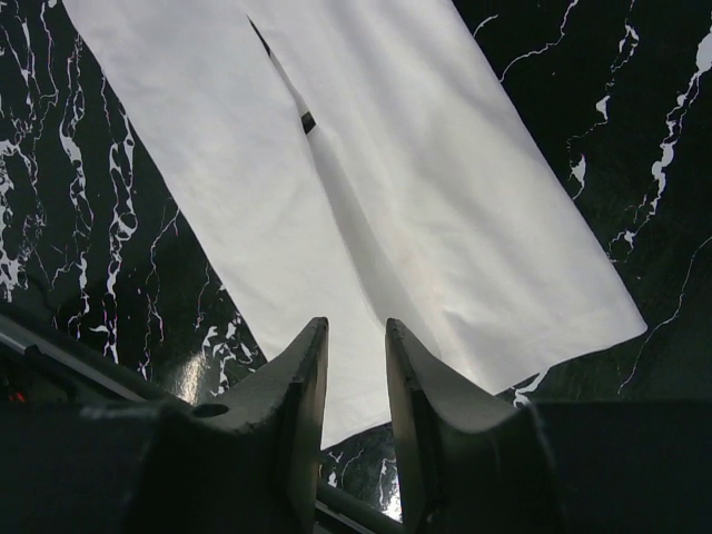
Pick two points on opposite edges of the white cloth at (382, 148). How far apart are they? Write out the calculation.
Physical size ≈ 23.1 cm
Opposite edges: (207, 253), (496, 82)
Apparent size = √((496 − 207)² + (253 − 82)²) = 336 px
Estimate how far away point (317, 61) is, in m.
0.27
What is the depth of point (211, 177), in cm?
31.5
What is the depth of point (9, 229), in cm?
40.4
